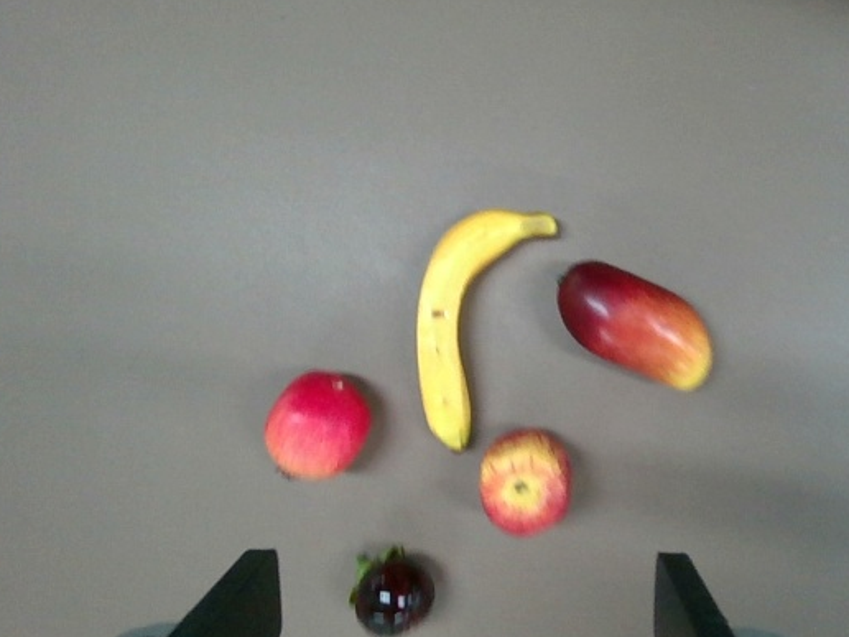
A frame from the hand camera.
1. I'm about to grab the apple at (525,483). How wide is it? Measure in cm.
6.3 cm
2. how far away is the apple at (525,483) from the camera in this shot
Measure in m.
0.443 m
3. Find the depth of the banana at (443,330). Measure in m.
0.473 m
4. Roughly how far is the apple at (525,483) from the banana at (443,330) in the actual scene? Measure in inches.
5.0 in
